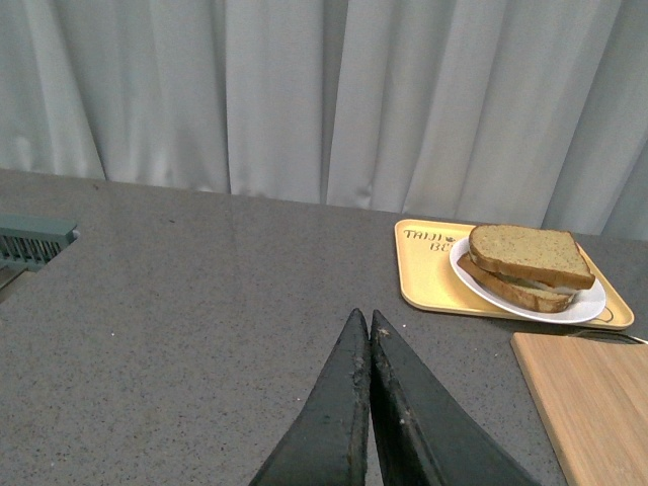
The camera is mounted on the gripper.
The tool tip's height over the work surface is 271 mm.
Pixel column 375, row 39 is 290 mm above the work surface.
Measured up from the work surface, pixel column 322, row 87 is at 214 mm.
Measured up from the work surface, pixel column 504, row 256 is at 69 mm.
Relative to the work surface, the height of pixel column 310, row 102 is 191 mm.
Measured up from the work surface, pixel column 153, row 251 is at 0 mm.
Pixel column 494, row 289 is 28 mm above the work surface.
